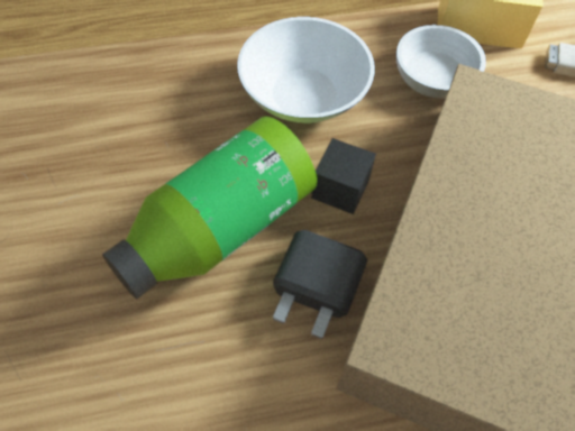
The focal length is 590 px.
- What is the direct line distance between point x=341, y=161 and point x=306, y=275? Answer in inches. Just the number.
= 3
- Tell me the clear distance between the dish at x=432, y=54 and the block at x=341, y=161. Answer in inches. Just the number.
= 3
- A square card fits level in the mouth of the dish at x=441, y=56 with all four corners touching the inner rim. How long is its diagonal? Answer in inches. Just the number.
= 2
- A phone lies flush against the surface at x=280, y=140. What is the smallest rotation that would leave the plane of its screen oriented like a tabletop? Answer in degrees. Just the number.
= 9
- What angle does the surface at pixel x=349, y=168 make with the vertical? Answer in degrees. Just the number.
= 90
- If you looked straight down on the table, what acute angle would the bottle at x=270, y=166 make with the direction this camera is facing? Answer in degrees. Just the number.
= 45
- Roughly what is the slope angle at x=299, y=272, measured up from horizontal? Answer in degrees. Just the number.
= 0
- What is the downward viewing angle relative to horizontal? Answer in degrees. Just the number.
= 59
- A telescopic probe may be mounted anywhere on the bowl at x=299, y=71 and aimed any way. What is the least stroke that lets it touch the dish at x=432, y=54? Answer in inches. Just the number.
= 1
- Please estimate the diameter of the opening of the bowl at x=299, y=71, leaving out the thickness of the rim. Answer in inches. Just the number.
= 3
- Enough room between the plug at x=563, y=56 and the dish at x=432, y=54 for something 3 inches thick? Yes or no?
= No
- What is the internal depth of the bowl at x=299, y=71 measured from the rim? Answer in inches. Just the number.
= 1
